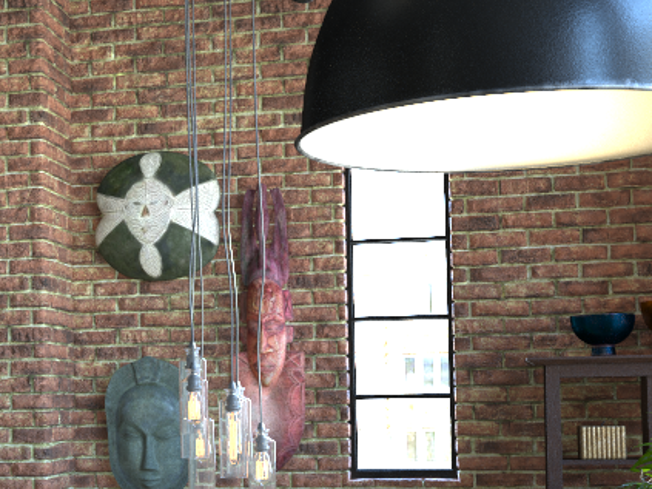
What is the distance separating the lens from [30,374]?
5.14 meters

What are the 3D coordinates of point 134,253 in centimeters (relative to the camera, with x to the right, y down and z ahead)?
(-76, 4, 540)

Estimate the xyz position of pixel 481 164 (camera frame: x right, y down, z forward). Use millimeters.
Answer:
(214, -111, 1959)

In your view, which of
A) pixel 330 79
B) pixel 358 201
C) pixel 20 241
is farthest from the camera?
pixel 358 201

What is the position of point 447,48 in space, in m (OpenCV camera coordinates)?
(0.12, -0.21, 1.48)

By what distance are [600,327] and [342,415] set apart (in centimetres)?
106

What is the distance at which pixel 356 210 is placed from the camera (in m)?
5.56

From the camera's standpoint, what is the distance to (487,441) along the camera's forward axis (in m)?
5.27

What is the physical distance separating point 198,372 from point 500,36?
2.43m

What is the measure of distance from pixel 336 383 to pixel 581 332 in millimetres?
980

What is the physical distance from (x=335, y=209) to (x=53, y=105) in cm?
120

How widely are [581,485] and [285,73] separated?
1966mm

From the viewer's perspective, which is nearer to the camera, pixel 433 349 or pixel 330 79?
pixel 330 79

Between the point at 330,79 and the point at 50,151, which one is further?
the point at 50,151

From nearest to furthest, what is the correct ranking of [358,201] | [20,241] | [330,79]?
[330,79] → [20,241] → [358,201]

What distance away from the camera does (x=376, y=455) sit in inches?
214

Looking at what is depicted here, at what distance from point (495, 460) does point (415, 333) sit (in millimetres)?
590

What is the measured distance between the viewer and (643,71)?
4.84ft

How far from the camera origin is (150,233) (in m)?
5.38

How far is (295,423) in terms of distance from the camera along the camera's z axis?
17.5ft

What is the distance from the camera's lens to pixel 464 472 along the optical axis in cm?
528

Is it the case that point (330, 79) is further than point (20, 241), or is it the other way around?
point (20, 241)

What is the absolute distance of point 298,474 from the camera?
5345mm
